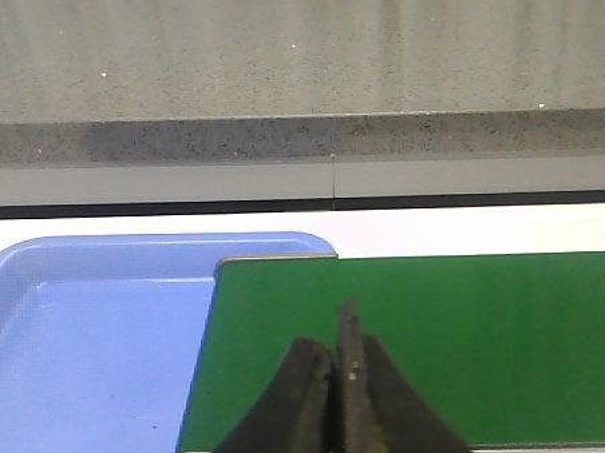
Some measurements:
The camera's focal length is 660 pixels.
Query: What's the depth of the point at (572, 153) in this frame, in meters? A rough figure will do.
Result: 0.56
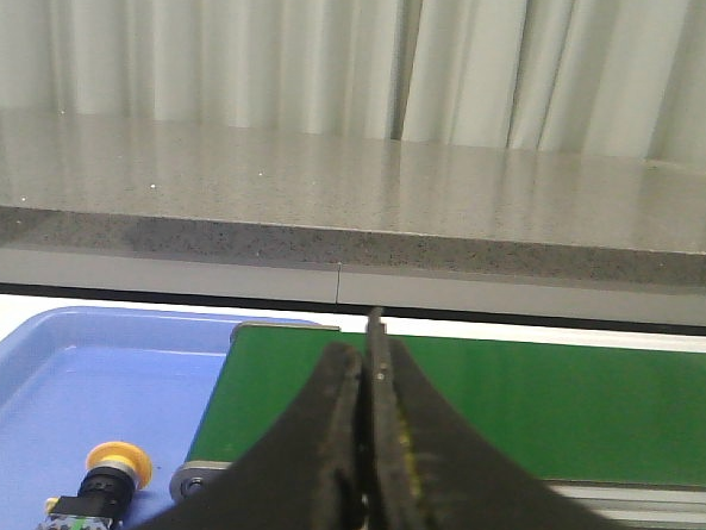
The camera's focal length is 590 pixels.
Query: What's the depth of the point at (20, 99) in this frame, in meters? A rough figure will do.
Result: 1.05
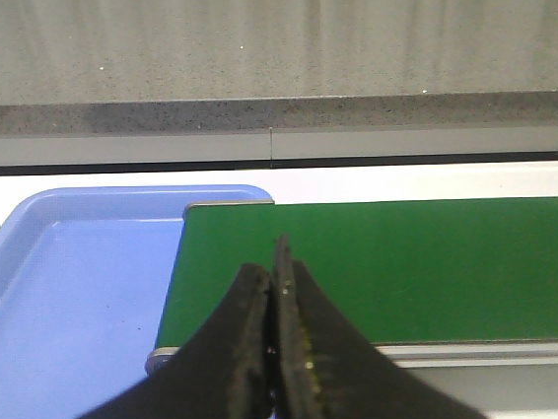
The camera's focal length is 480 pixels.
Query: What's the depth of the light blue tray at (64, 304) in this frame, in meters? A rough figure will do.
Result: 0.41
